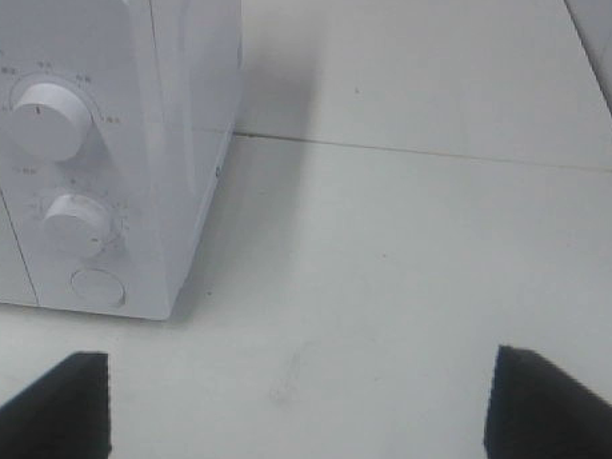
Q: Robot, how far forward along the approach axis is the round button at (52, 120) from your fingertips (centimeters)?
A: 23.1
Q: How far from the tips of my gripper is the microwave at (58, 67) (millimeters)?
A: 267
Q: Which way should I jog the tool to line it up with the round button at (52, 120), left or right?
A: left
